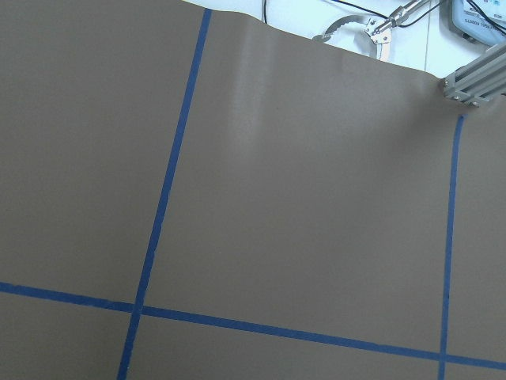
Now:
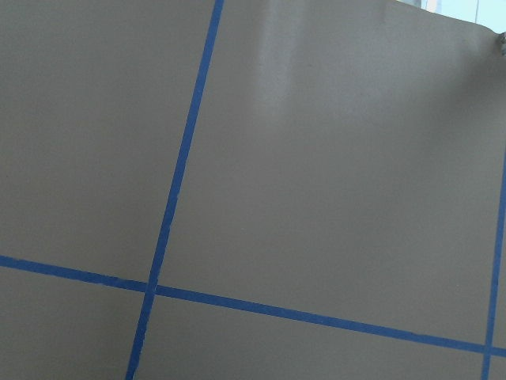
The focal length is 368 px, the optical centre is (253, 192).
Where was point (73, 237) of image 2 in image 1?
[66, 263]
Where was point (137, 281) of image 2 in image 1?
[125, 302]
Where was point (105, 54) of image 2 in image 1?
[97, 100]
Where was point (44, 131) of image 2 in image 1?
[41, 169]
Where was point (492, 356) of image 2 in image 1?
[446, 363]
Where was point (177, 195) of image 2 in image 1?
[161, 224]
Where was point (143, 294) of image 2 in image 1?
[130, 314]
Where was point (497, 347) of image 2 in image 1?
[451, 355]
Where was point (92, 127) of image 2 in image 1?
[84, 164]
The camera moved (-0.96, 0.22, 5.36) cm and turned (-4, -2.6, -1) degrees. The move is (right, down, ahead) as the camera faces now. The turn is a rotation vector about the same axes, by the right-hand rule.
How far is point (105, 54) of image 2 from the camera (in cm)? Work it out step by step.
In image 1: (97, 100)
Lens distortion: small
Without the rotation = (97, 100) rotated by (4, 2.6, 1) degrees = (115, 72)
Shift in y = 72 - 54 = 18 px
Pixels from centre = 72 - 192 = -120 px
Depth = (focal length · move down - pixels from centre · move ahead) / shift = (368 · 0.22 - (-120) · 5.36) / 18 = (80.96 - (-643.2)) / 18 = 724.16 / 18 = 40.2 cm
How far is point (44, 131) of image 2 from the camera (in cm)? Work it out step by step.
In image 1: (41, 169)
Lens distortion: small
Without the rotation = (41, 169) rotated by (4, 2.6, 1) degrees = (62, 140)
Shift in x = 62 - 44 = 18 px
Pixels from centre = 62 - 253 = -191 px
Depth = (focal length · move right - pixels from centre · move ahead) / shift = (368 · (-0.96) - (-191) · 5.36) / 18 = (-353.28 - (-1023.76)) / 18 = 670.48 / 18 = 37.2 cm
